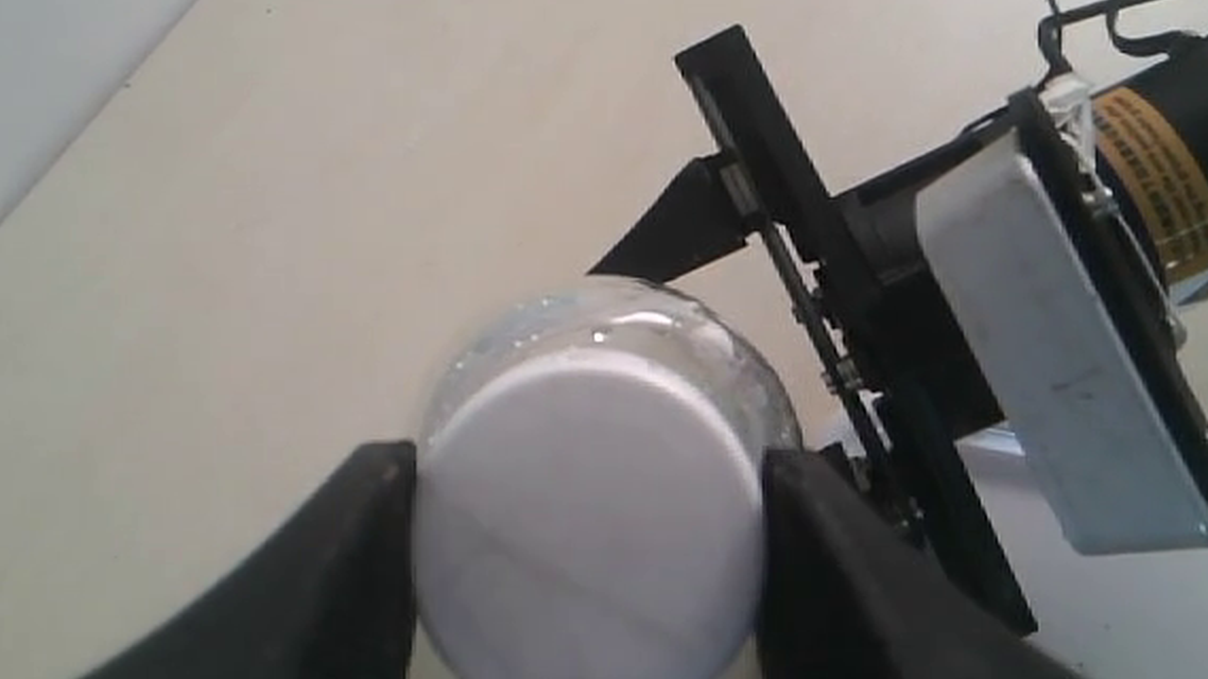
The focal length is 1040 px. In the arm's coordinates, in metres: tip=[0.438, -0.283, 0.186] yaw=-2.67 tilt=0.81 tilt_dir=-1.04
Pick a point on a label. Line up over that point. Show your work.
Label: at (1153, 164)
Going straight down, the gripper lands at: (636, 668)
Gap right in the picture ≈ 0.116 m
Gap up in the picture ≈ 0.093 m
Picture right, in the arm's axes = (cos(yaw), sin(yaw)) = (cos(-2.67), sin(-2.67)) = (-0.891, -0.454)
Picture up, in the arm's axes = (-sin(yaw), cos(yaw)) = (0.454, -0.891)
Move = gap right · picture right + gap up · picture up = 0.116 · (-0.891, -0.454) + 0.093 · (0.454, -0.891) = (-0.061, -0.136) m
Goal = tip + move = (0.438, -0.283) + (-0.061, -0.136) = (0.377, -0.419) m
Distance to move = √((-0.061)² + (-0.136)²) = 0.149 m
Lined up before moving (within 0.02 m)? 0.149 ≥ 0.02, so no
